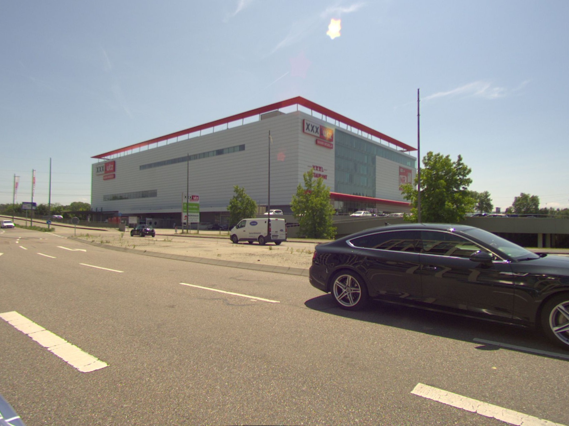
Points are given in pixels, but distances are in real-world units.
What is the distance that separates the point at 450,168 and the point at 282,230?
16372 mm

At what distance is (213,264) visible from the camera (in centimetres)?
1185

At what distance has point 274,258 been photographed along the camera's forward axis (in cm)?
1262

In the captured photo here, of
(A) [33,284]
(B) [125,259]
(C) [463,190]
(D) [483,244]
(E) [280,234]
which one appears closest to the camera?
(D) [483,244]

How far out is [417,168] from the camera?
30871 mm

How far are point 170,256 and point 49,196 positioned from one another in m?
52.6

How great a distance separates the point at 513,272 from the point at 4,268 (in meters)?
12.9

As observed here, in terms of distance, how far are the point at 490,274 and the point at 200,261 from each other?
9625 millimetres

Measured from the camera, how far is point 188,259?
42.1 feet

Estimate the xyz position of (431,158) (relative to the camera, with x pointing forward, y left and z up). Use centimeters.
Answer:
(3168, -1273, 463)

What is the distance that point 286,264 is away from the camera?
35.0 ft

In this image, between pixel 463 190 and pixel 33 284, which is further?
pixel 463 190

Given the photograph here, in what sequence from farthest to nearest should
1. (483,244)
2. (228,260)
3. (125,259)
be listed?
(125,259)
(228,260)
(483,244)

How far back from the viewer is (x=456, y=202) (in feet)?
100

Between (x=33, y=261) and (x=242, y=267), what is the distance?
8151 millimetres

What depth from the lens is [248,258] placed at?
12.5m

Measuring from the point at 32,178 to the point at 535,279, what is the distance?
81.9 metres

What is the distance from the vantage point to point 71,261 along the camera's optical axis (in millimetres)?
12686

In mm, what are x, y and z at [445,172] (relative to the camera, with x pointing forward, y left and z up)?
(31529, -13829, 3423)

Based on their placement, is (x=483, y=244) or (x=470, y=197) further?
(x=470, y=197)

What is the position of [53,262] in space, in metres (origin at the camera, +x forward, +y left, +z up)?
(12.37, 8.34, -1.75)

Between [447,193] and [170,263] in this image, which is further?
[447,193]

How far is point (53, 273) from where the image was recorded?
31.6 feet
